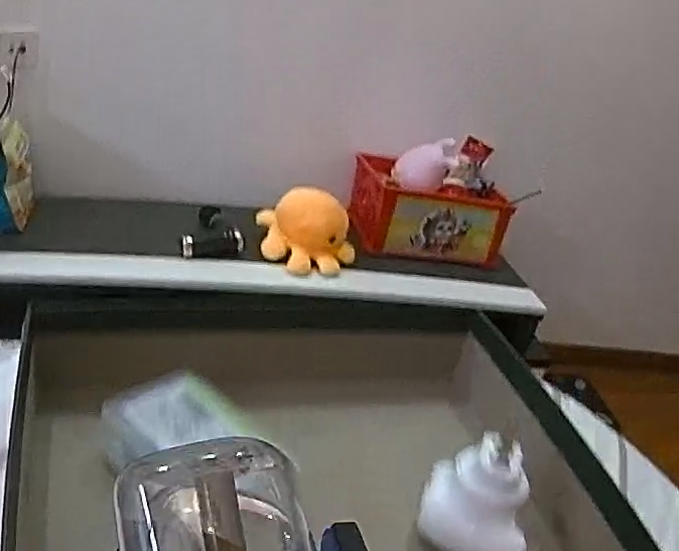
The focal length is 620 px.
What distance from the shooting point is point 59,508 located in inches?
10.00

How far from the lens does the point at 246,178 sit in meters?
1.413

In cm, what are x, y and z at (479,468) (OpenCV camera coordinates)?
(6.7, 8.7, 27.3)

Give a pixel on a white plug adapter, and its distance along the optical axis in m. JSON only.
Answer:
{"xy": [471, 516], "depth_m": 0.269}

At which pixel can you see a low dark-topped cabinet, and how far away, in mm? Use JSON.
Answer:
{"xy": [251, 271], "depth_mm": 1153}

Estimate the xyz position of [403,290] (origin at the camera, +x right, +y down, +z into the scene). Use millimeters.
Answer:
(126, 28, 1220)

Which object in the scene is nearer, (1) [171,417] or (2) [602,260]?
(1) [171,417]

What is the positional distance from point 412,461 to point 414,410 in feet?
0.152

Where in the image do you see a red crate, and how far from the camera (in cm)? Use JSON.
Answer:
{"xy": [430, 216], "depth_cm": 132.7}

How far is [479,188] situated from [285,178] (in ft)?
1.472

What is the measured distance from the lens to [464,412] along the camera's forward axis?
0.391 meters

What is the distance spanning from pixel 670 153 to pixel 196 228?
138.3 cm

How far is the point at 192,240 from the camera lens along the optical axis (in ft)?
3.743

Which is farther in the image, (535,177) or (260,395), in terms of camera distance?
(535,177)

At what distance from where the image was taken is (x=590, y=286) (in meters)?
1.824

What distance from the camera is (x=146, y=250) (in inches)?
45.01

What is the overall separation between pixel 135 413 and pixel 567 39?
59.05 inches

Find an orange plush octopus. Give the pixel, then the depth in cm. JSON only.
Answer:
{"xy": [306, 226], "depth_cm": 118.0}

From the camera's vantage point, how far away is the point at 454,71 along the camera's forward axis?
1.410 meters

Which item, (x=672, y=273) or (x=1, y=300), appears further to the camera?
(x=672, y=273)

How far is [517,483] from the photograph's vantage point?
0.270 metres
